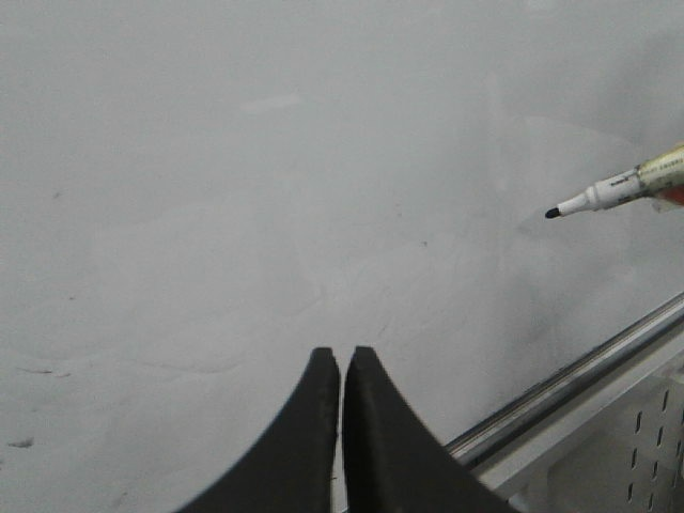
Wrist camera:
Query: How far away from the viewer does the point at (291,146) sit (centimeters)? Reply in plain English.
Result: It's about 20.1 centimetres away.
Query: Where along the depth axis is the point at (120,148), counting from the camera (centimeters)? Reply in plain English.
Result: I'd estimate 17.0 centimetres.
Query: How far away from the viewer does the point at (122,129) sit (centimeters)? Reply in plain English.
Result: Roughly 16.9 centimetres.
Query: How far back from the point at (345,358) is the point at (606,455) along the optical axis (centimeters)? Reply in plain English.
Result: 33.0 centimetres behind.
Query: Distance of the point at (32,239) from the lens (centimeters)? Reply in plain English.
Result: I'd say 16.4 centimetres.
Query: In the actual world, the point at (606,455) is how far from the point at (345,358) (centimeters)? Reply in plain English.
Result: ~42.3 centimetres
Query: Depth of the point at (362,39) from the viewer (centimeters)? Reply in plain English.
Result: 20.4 centimetres, roughly.
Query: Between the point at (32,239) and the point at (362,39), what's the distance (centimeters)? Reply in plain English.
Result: About 13.5 centimetres, straight-line.
